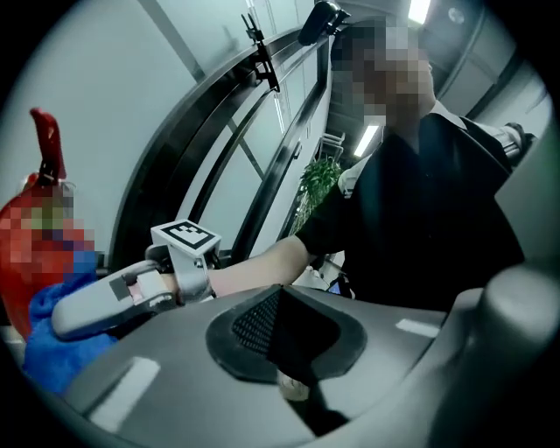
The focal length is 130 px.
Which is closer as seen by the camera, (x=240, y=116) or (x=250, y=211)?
(x=240, y=116)

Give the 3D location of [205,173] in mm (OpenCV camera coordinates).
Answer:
(-323, -211, 504)

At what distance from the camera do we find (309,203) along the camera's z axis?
1907 millimetres

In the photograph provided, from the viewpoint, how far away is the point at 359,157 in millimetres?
3085

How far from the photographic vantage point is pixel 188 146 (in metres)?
0.371

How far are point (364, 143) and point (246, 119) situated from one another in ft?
10.875

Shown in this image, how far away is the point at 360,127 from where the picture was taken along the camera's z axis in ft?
7.852

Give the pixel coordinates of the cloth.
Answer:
[52, 350]

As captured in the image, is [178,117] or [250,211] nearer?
[178,117]

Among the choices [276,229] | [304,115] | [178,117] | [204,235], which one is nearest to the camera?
[204,235]

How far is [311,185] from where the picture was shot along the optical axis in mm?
1725

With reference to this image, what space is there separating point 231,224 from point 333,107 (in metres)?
3.242

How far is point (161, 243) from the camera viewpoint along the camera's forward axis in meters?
0.108

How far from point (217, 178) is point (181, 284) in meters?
0.476

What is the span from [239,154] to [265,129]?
0.304 metres

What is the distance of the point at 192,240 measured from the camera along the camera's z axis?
0.132 meters

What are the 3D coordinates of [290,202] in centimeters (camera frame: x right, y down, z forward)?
(17.3, -32.4, 209.6)

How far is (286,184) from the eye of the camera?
1528mm
